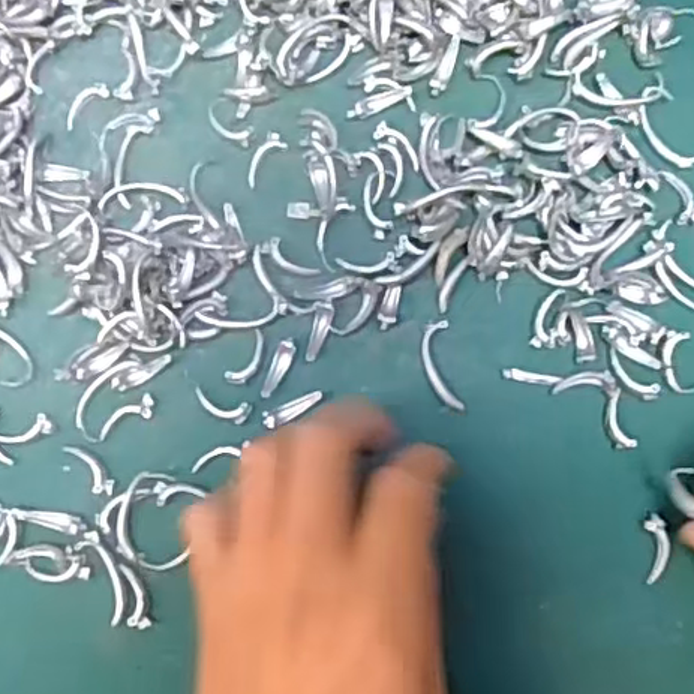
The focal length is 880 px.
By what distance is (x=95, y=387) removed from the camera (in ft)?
0.942

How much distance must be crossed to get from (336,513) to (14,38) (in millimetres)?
197

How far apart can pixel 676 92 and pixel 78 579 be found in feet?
0.824

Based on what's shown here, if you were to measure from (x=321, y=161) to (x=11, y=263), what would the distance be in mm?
109

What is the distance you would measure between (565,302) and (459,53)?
0.092 meters

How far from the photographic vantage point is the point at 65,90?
302mm

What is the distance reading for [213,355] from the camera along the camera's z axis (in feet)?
0.943

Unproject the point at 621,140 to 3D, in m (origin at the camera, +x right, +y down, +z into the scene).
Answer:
(0.090, -0.068, 0.291)

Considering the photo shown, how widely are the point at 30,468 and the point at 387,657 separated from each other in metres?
0.139

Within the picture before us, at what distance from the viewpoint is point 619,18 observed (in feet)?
0.961

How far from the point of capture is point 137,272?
27.7 centimetres

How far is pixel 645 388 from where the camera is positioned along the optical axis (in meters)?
0.282

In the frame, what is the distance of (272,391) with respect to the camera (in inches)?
11.18

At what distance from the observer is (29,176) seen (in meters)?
0.291

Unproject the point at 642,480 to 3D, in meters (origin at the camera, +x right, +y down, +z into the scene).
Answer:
(0.093, 0.042, 0.280)

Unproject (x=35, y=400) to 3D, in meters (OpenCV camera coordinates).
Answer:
(-0.102, 0.018, 0.287)

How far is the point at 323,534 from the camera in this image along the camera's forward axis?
0.230 metres

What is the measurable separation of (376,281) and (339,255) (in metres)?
0.016
